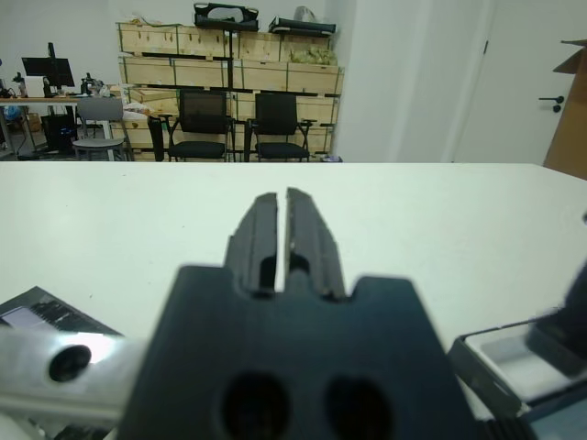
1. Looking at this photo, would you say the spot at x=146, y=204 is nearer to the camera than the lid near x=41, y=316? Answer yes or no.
no
